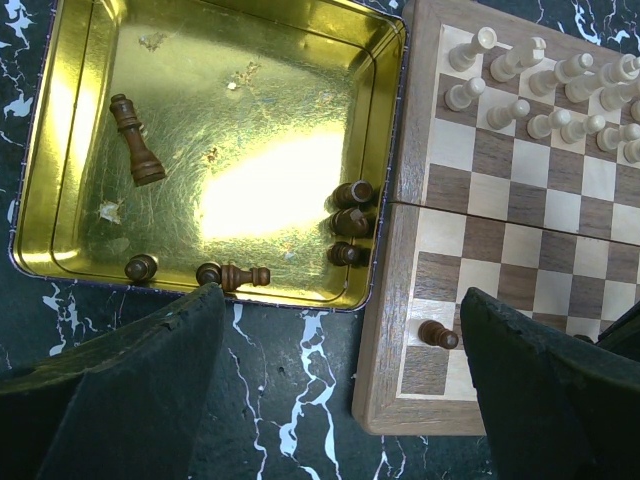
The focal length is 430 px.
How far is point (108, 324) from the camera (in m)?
0.243
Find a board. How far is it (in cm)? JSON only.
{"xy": [534, 220], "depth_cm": 29.7}
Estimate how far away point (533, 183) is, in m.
0.298
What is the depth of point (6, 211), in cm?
22.9
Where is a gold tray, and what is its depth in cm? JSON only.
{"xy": [257, 79], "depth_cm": 26.4}
